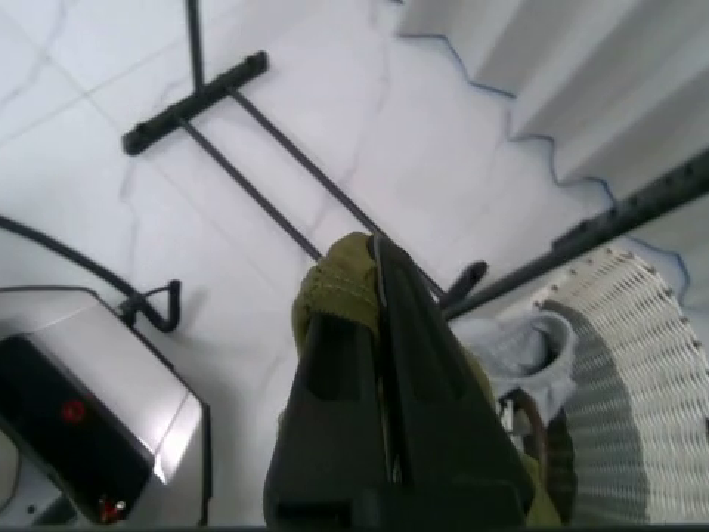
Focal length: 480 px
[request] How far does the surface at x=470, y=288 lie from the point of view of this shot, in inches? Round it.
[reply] Roughly 42 in
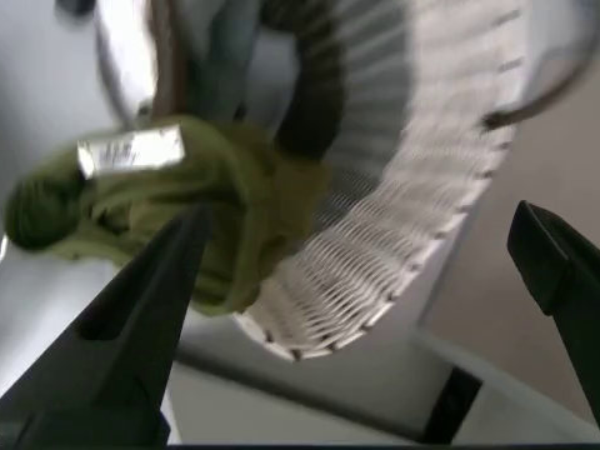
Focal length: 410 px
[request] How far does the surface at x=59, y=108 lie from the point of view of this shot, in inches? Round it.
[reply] Roughly 24 in
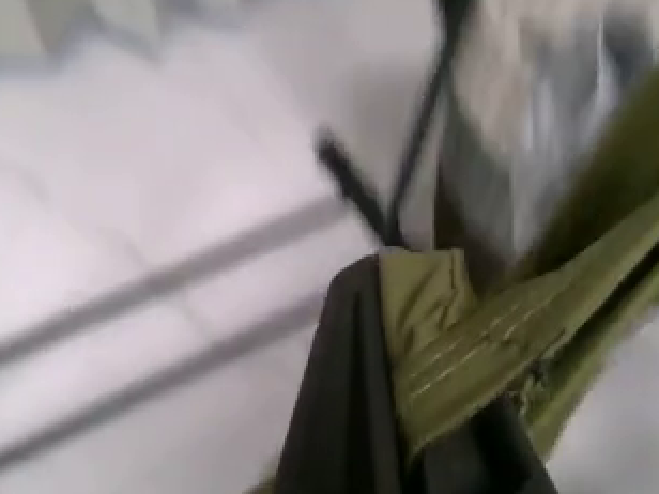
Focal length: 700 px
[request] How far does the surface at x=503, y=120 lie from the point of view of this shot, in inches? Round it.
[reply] Roughly 31 in
